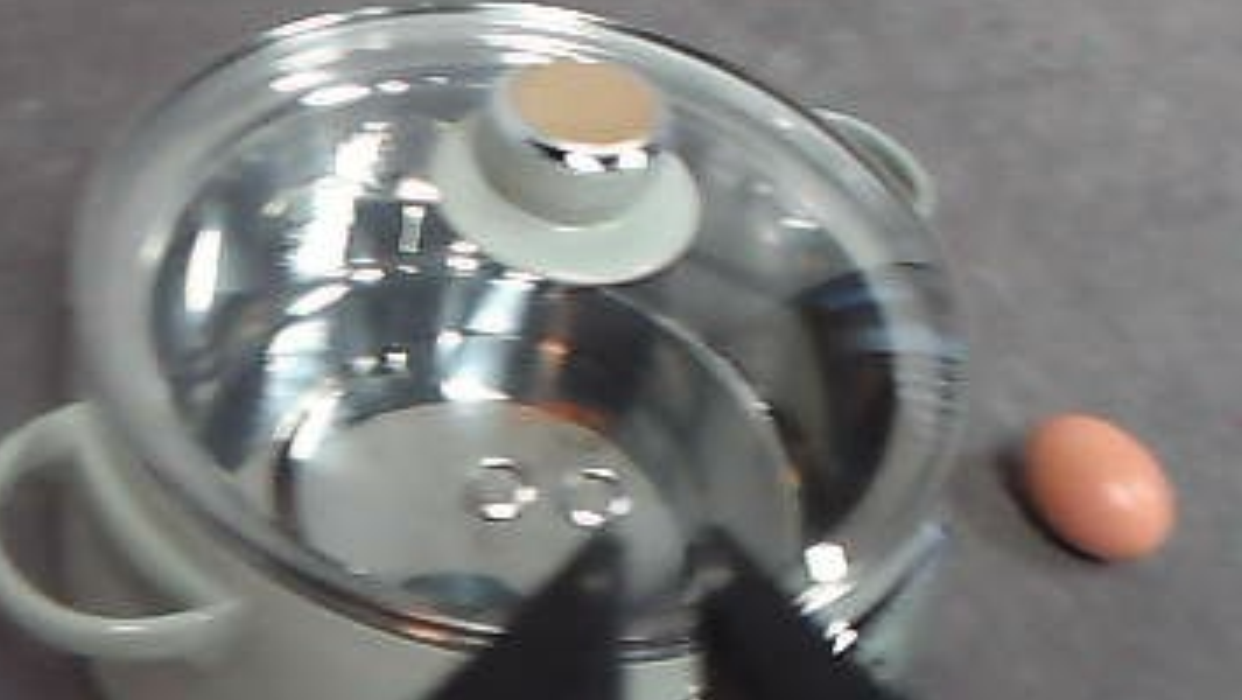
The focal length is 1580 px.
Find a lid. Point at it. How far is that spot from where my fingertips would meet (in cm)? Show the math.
Where the fingertips would meet: at (658, 581), depth ~ 13.3 cm
Lid: at (460, 292), depth ~ 51.9 cm
Ahead = object depth - fingertip depth = 51.9 - 13.3 = 38.6 cm
Right of the fingertips ~ -6.5 cm
Down from the fingertips ~ -1.6 cm
Total distance = sqrt(ahead**2 + right**2 + down**2) = sqrt(38.6**2 + (-6.5)**2 + (-1.6)**2) = 39.2 cm
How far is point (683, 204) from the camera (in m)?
0.403
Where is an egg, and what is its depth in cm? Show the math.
Position in the image: (1096, 484)
Edges: (1038, 428), (1157, 547)
Apparent size = sqrt((1157 - 1038)**2 + (547 - 428)**2) = 168 px
True size ~ 5.8 cm
Depth = focal length * true size / apparent size = 1580 * 5.8 / 168 = 54.5 cm
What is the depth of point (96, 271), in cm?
39.3
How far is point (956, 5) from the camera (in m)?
0.845
